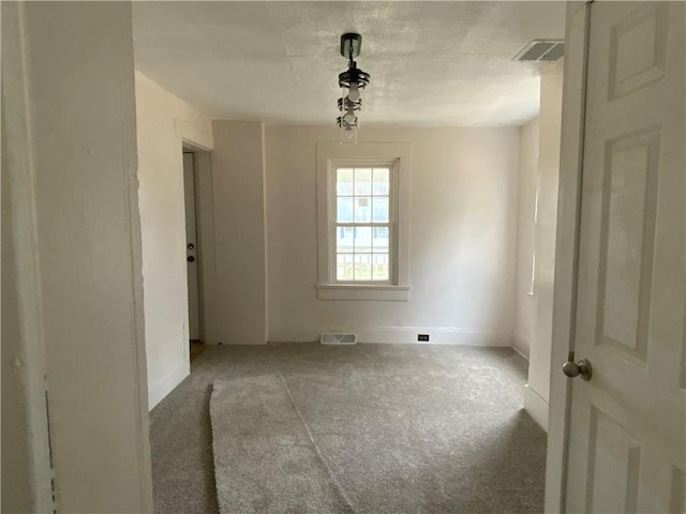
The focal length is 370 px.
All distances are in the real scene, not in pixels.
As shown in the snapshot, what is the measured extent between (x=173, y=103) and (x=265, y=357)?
2435mm

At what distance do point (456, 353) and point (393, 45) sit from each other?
297cm

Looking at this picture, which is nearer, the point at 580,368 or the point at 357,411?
the point at 580,368

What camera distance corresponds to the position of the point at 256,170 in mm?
3932

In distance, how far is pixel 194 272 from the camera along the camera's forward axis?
4.07 metres

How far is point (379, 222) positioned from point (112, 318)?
12.4ft

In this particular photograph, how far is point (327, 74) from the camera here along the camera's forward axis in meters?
2.51

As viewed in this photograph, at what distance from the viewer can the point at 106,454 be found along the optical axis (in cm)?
52

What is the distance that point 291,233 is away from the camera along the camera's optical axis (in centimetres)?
413

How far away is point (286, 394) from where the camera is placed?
2943 millimetres

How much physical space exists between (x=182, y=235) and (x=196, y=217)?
0.82m

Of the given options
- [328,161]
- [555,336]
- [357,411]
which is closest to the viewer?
[555,336]

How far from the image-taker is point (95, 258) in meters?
0.48

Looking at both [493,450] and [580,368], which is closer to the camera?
[580,368]

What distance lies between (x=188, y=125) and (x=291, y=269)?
5.75ft

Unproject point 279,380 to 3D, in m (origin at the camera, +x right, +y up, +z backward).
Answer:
(-0.54, -1.06, -3.20)

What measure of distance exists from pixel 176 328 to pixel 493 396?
2.63 meters

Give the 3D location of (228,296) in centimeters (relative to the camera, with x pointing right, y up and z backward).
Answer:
(-123, -42, -404)

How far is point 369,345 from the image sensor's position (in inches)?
163

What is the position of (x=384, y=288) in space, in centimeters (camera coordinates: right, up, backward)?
(46, -35, -416)

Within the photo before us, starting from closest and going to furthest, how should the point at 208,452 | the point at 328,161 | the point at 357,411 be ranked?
the point at 208,452
the point at 357,411
the point at 328,161

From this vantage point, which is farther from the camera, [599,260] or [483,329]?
[483,329]

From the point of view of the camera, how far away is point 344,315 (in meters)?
4.23
